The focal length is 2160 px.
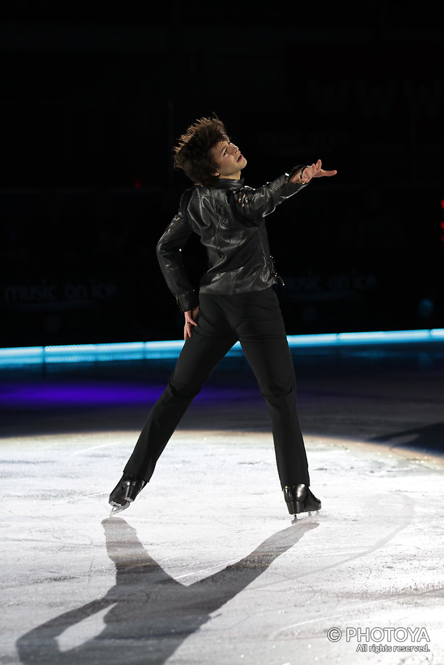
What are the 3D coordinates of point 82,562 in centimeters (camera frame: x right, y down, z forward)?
(-56, 92, 864)

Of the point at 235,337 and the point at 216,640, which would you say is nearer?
the point at 216,640

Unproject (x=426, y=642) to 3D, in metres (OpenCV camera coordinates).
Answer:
(0.62, 0.94, 6.58)

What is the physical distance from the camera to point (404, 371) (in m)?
23.0

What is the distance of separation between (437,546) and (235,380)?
503 inches

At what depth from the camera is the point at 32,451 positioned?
1394cm

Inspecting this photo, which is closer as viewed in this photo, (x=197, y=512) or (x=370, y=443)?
(x=197, y=512)

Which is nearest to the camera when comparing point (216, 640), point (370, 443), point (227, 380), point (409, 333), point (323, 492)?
point (216, 640)

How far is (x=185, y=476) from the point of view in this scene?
12.1 meters

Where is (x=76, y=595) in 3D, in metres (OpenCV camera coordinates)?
(-0.52, 0.93, 7.68)

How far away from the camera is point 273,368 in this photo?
9977 mm

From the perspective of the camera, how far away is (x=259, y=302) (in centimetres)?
998

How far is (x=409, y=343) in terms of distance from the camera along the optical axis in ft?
96.7

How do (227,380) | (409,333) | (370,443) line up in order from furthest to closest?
(409,333), (227,380), (370,443)

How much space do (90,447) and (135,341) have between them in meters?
15.2

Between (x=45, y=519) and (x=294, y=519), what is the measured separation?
1168 mm

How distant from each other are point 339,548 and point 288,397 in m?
1.24

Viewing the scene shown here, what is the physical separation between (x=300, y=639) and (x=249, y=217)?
3331 mm

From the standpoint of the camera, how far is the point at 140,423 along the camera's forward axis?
16406mm

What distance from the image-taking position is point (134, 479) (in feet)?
34.0

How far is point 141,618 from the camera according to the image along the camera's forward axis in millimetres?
7164

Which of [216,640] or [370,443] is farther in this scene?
[370,443]

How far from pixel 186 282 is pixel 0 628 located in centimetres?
379
